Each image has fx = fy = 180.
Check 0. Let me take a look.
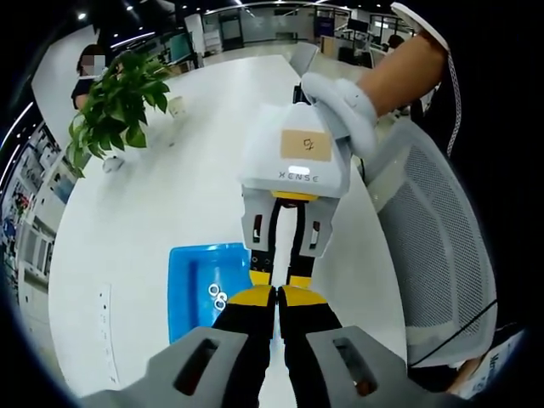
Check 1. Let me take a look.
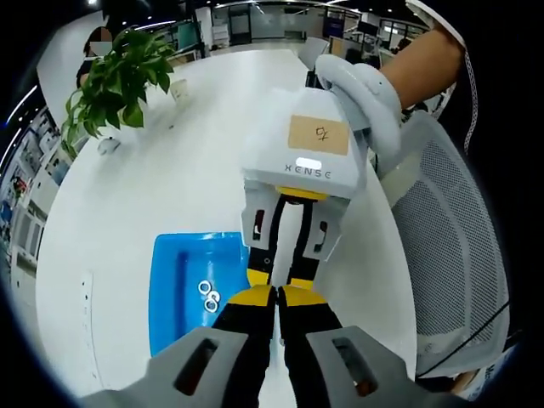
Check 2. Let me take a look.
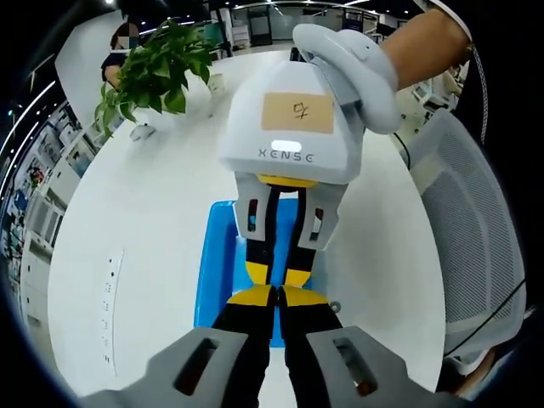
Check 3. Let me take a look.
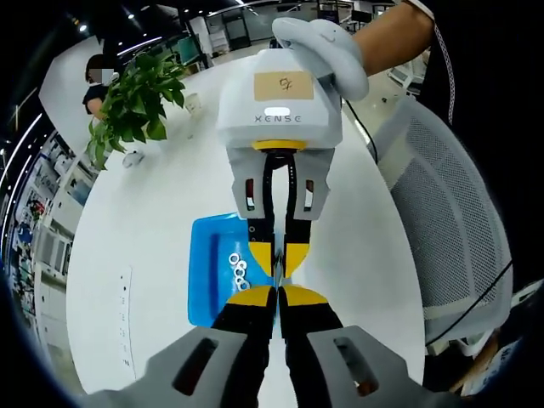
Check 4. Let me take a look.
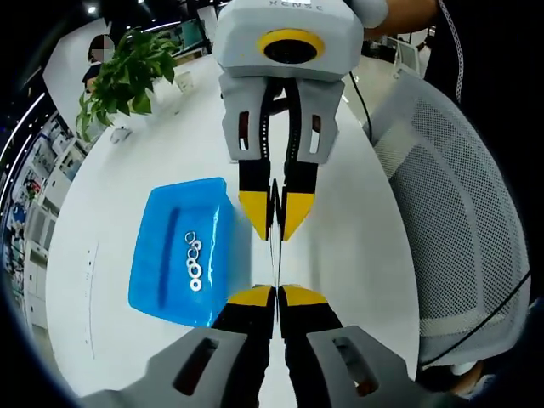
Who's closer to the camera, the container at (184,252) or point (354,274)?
point (354,274)

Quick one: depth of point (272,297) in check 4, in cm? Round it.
10

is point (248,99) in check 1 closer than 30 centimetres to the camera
No.

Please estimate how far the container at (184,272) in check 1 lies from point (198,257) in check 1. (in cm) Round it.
3

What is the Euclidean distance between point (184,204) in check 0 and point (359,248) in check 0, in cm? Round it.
35

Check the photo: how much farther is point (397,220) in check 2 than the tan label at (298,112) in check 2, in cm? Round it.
19

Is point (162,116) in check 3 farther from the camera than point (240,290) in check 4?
Yes.

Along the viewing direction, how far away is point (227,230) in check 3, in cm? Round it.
30

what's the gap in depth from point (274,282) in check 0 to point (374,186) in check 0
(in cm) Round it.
10

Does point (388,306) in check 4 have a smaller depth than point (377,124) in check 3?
Yes.

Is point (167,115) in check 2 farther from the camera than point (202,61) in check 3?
No.

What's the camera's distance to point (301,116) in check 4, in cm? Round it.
11

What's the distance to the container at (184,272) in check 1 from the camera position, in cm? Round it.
21

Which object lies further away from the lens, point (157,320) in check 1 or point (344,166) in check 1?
point (157,320) in check 1

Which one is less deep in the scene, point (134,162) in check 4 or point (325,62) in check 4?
point (325,62) in check 4

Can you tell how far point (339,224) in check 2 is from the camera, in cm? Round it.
25

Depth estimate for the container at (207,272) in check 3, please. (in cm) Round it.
27

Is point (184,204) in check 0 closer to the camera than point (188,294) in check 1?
No.

